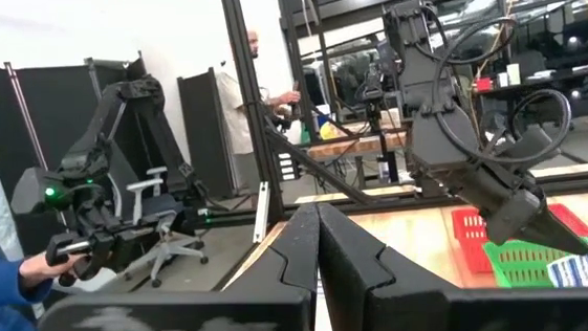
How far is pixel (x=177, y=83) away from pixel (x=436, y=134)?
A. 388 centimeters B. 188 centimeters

A. 388 centimeters

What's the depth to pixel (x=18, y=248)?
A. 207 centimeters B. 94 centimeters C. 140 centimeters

A. 207 centimeters

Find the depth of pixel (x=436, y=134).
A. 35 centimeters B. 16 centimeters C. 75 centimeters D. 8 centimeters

A. 35 centimeters

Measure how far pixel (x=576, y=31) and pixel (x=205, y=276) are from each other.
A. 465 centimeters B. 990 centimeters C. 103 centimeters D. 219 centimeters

A. 465 centimeters

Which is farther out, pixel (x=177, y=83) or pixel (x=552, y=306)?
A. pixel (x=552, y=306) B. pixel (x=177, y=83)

B. pixel (x=177, y=83)

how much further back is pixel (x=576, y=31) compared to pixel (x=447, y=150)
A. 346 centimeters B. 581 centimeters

A. 346 centimeters

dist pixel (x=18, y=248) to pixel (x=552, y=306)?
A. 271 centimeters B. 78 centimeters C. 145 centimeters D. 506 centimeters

A. 271 centimeters

